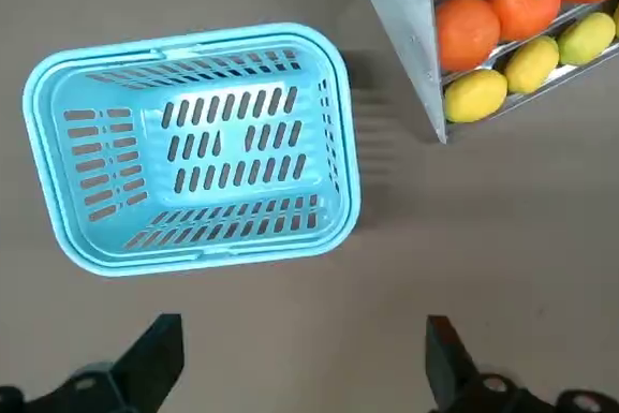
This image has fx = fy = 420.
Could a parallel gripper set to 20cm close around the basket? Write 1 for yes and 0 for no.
0
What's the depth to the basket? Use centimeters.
42cm.
